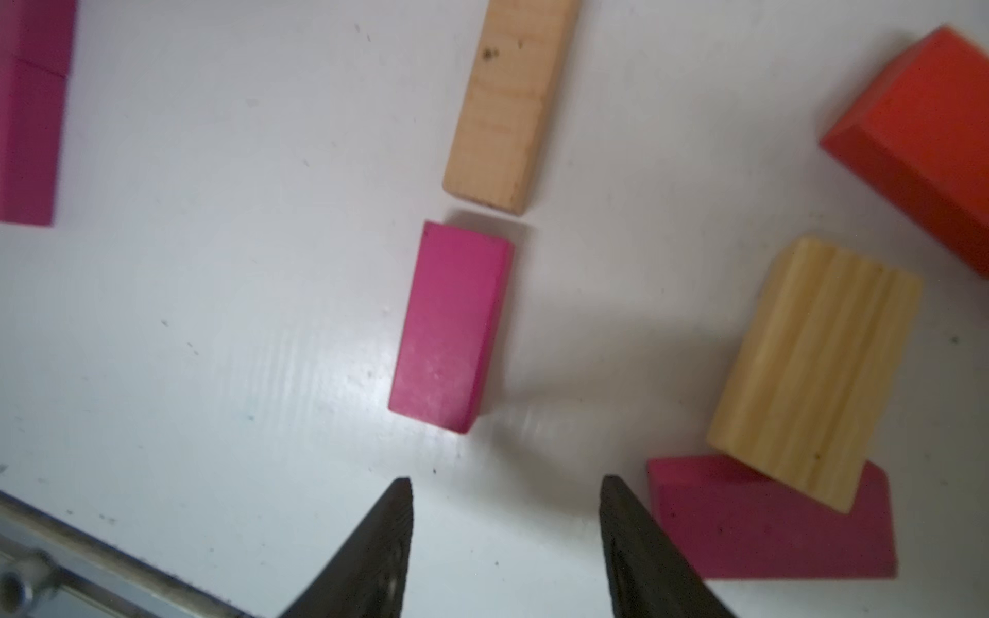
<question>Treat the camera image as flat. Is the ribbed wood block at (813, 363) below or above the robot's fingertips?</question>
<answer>Above.</answer>
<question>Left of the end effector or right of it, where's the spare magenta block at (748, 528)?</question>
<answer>Right.</answer>
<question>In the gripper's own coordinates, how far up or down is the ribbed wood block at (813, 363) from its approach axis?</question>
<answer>Up 34 mm.</answer>
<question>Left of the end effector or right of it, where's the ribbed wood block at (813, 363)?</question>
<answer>Right.</answer>
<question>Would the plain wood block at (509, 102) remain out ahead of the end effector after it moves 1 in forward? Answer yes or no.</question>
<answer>Yes.</answer>
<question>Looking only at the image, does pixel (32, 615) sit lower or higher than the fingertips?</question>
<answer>Lower.</answer>
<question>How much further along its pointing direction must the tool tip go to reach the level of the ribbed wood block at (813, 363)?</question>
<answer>12 mm.</answer>
